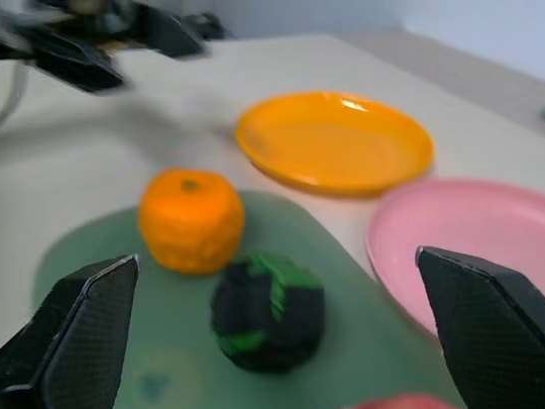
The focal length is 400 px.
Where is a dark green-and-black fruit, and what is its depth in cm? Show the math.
Location: (268, 305)
Endpoints: (267, 253), (267, 372)
Size in pixels = 372 - 253 = 119 px
Real size ≈ 6.3 cm
Distance from the camera = focal length * real size / size in pixels = 400 * 6.3 / 119 = 21.2 cm
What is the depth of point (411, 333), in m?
0.25
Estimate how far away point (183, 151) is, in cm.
41.3
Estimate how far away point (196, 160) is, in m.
0.40
